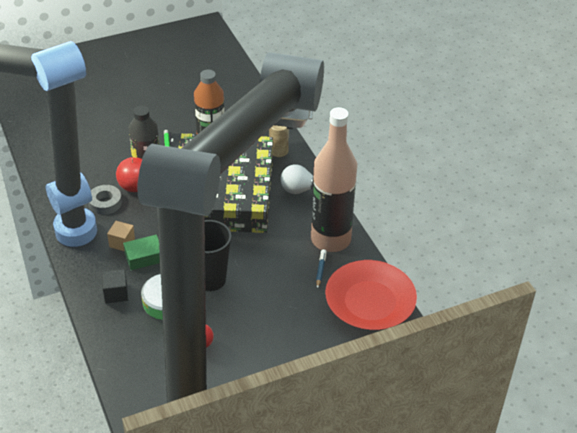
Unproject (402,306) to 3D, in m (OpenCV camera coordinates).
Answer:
(0.202, 0.158, 1.791)

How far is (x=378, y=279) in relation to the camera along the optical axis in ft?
6.037

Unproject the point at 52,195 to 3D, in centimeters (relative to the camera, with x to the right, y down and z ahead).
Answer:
(-42.4, -3.8, 182.3)

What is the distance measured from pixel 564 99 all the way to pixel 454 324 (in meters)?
2.340

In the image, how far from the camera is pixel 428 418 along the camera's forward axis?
1542 millimetres

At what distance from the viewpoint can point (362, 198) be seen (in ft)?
10.396

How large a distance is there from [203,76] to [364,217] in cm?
120.2

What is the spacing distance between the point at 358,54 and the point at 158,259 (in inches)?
79.76

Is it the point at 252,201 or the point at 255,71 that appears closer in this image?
the point at 252,201

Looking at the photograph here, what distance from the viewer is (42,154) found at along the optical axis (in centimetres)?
207.6

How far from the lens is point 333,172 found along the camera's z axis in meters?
1.760

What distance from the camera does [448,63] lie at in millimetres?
3676

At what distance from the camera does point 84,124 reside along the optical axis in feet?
7.042

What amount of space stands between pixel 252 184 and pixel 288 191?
85 millimetres

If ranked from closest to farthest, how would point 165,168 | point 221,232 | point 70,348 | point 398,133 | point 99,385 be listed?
point 165,168 → point 99,385 → point 221,232 → point 70,348 → point 398,133

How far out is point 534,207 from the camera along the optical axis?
124.15 inches

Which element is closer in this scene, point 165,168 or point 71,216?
point 165,168

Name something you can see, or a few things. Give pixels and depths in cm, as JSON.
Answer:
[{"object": "bottle", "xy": [208, 100], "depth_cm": 203.0}, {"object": "pencil", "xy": [321, 267], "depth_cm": 185.5}]
